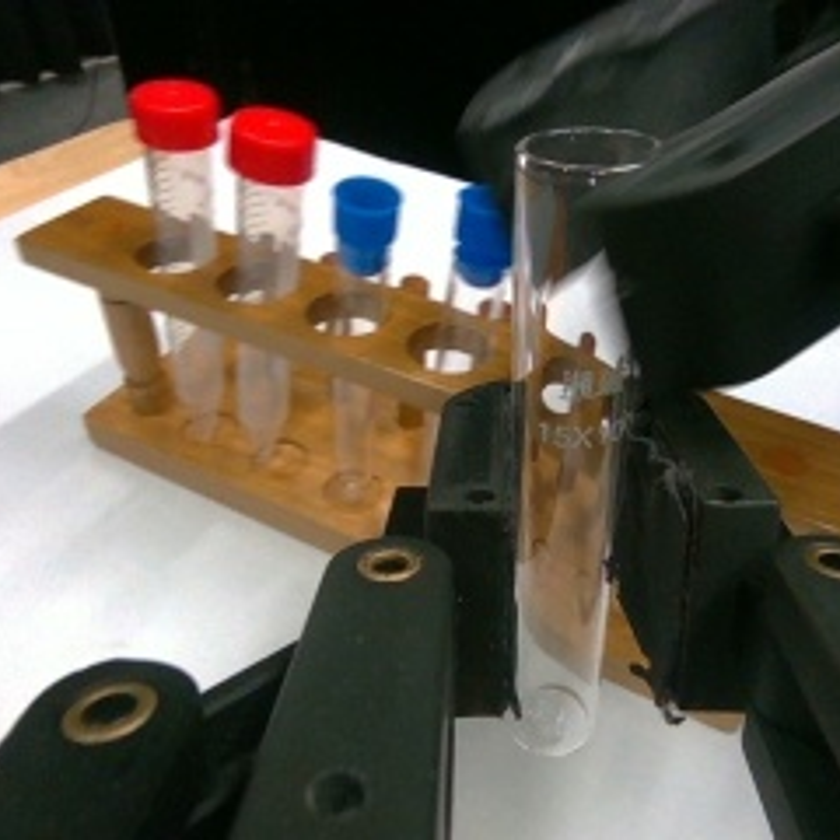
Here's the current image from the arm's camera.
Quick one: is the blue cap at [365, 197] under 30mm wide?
yep
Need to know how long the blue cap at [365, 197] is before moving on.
approximately 23mm
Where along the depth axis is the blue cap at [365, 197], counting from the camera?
approximately 180mm
